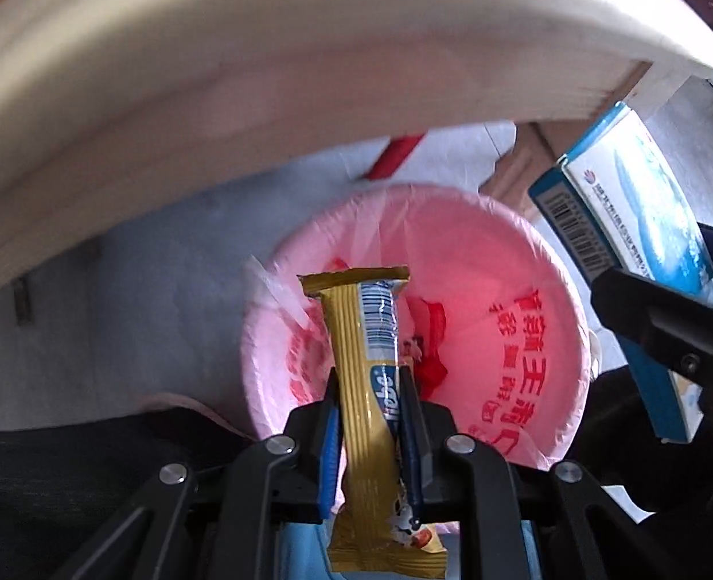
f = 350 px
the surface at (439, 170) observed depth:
56.5 cm.
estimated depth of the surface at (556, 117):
16.4 cm.
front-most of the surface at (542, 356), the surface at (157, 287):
The surface at (542, 356).
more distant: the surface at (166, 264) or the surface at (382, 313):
The surface at (166, 264).
